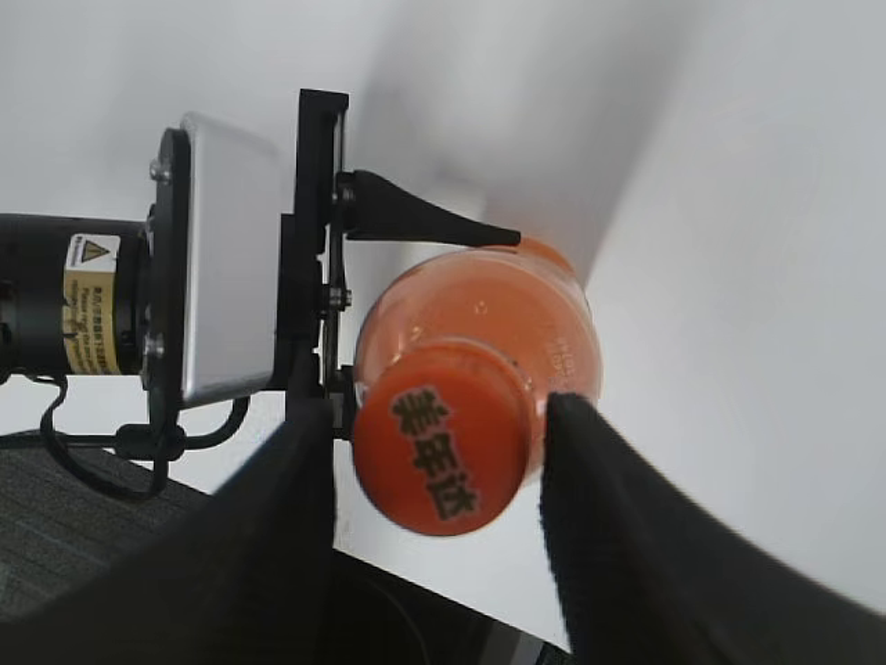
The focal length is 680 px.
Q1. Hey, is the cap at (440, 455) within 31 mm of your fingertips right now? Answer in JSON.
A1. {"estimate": true}

